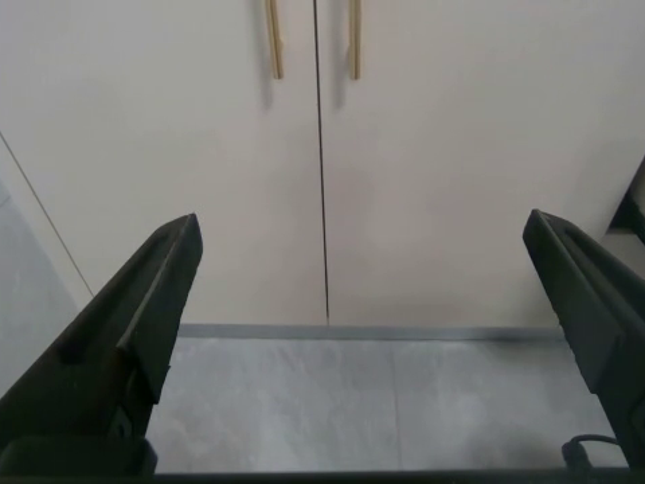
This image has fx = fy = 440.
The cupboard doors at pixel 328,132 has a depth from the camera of 0.529 meters.
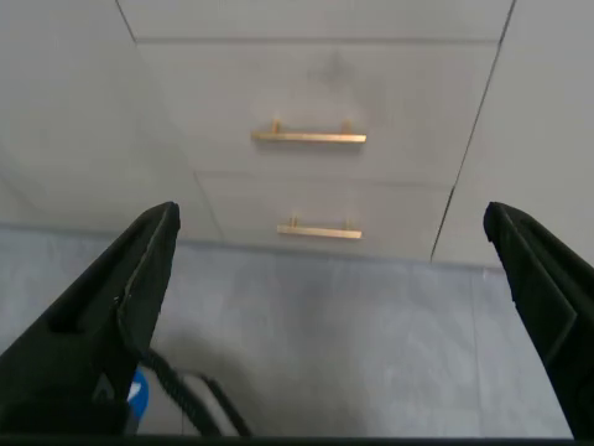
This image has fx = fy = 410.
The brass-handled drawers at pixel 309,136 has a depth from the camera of 0.544 meters.
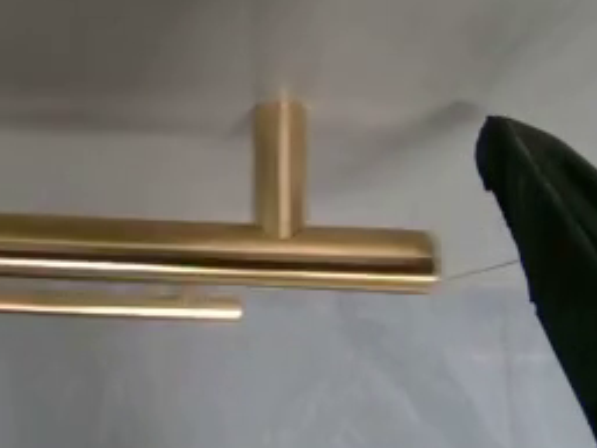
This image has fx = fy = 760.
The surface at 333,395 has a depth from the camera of 0.575 meters.
